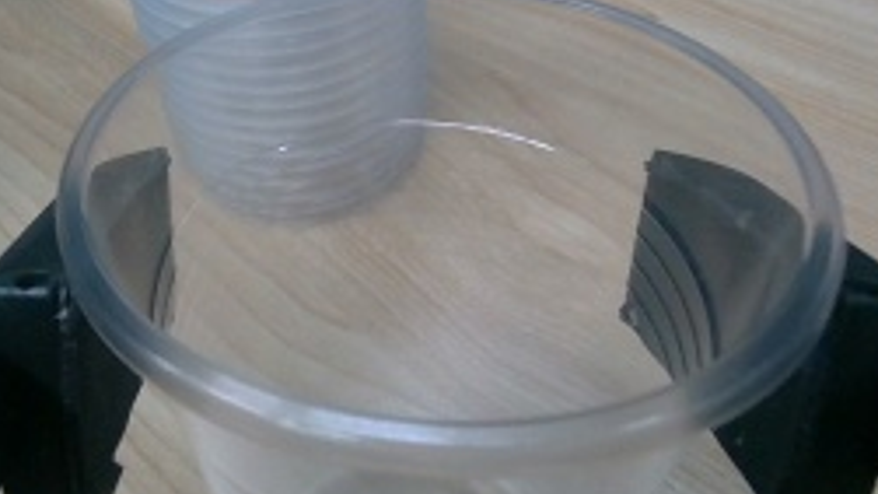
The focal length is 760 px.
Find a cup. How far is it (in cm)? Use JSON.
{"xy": [435, 355], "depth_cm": 16.7}
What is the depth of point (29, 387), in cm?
7.0
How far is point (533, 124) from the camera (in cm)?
13.6
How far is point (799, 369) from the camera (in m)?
0.07
